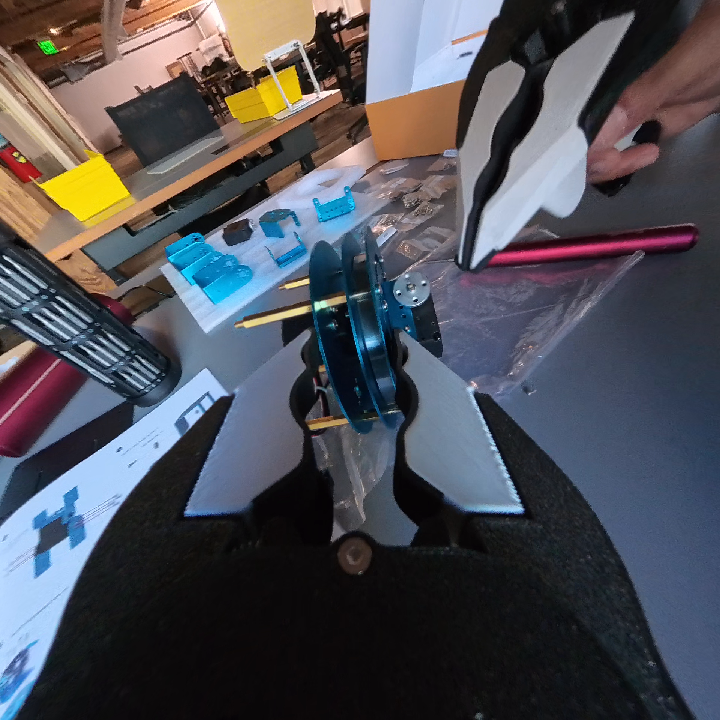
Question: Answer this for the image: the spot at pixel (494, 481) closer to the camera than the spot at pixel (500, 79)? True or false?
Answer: true

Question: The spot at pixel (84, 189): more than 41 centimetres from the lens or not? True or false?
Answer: true

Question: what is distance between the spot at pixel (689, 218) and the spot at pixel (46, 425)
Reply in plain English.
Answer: Measured point to point, the spot at pixel (689, 218) and the spot at pixel (46, 425) are 65.0 centimetres apart.

